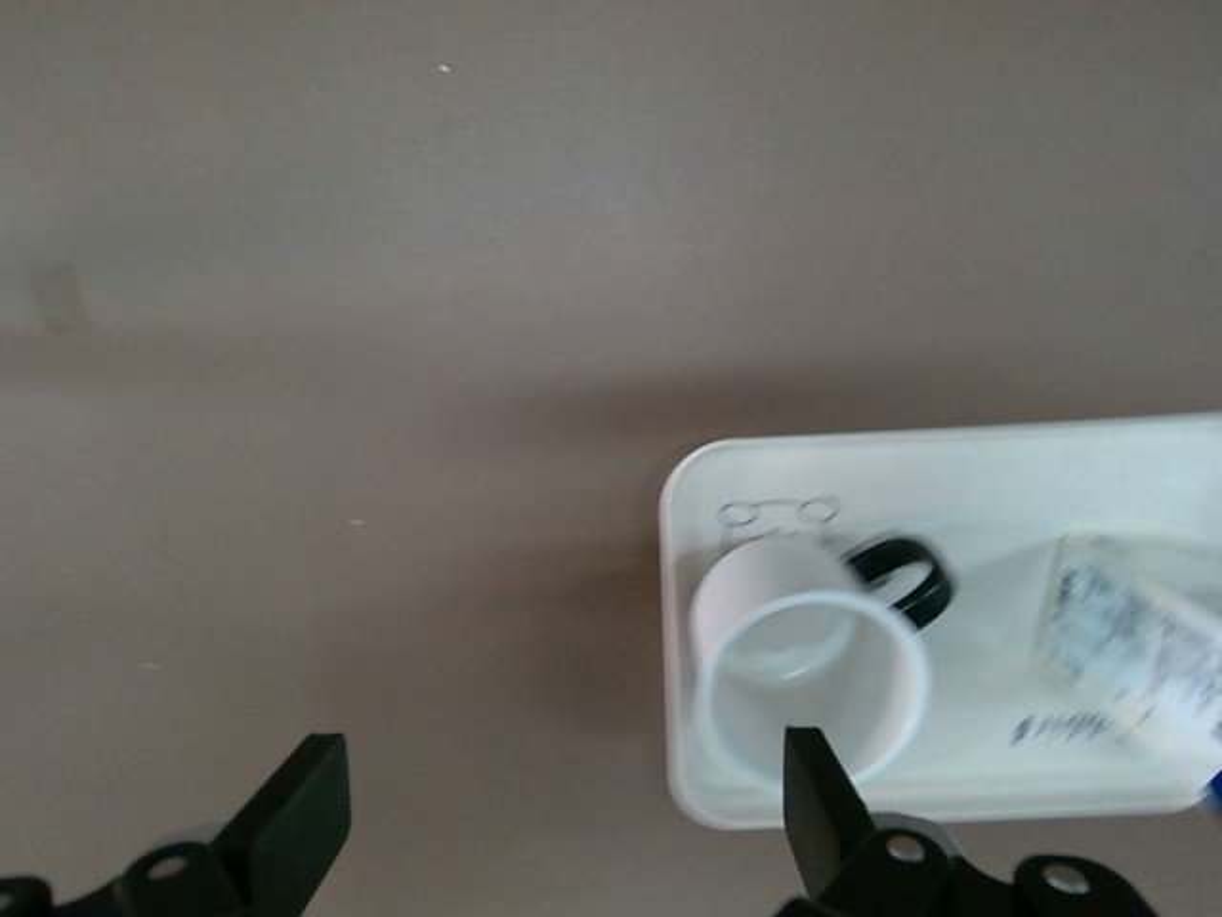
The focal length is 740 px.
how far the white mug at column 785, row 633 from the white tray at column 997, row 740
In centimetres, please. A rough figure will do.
14 centimetres
